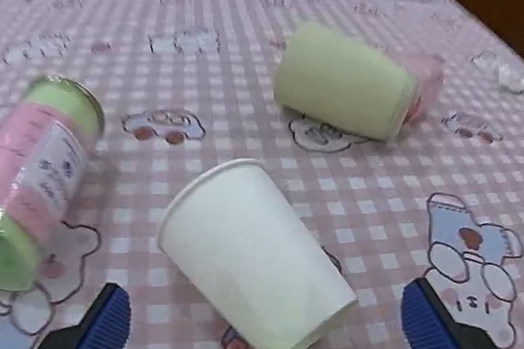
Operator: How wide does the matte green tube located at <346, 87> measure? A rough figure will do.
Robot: 0.07 m
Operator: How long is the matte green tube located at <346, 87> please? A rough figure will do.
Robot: 0.10 m
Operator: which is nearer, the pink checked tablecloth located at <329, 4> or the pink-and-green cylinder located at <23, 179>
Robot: the pink-and-green cylinder
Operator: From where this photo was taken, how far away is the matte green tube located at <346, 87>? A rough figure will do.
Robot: 0.31 m
